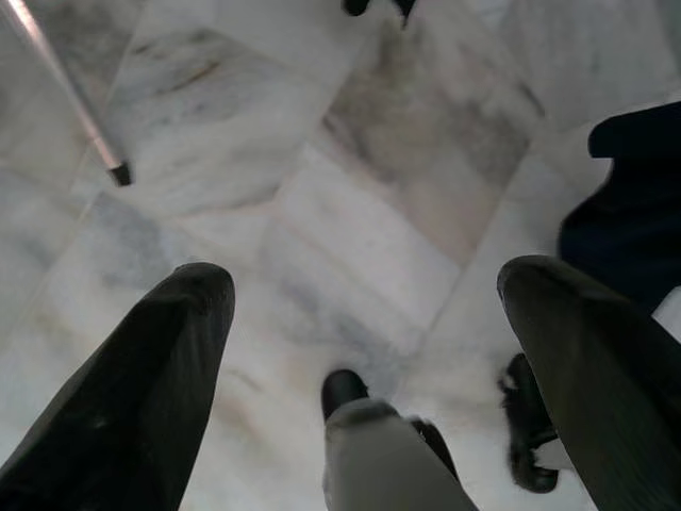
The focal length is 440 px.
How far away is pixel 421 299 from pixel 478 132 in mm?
281

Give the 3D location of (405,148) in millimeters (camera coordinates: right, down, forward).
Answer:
(94, -169, 675)

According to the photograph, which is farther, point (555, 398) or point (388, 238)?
point (388, 238)

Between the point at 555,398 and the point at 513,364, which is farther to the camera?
the point at 513,364

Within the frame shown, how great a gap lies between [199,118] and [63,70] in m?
0.184

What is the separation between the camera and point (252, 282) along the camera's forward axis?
0.643 meters

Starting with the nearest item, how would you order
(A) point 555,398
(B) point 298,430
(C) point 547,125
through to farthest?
(A) point 555,398, (B) point 298,430, (C) point 547,125

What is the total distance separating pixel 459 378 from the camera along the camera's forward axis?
2.110 ft

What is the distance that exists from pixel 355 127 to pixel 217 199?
0.789 ft

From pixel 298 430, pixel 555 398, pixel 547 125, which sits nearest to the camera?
pixel 555 398

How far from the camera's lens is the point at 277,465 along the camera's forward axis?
61.8 cm

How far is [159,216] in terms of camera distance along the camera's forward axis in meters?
0.646

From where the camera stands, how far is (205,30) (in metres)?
0.682

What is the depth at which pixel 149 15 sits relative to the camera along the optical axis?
26.82 inches

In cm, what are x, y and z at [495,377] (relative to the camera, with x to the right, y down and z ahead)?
(22.4, 18.0, 64.5)

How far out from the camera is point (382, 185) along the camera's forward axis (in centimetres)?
66.7

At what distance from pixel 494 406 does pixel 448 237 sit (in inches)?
10.20

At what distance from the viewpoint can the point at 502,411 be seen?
64.0 centimetres

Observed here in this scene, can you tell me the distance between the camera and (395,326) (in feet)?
2.120

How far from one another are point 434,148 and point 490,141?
9.1cm

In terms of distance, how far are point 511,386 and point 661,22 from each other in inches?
28.91

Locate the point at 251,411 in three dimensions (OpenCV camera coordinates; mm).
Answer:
(-136, 223, 624)
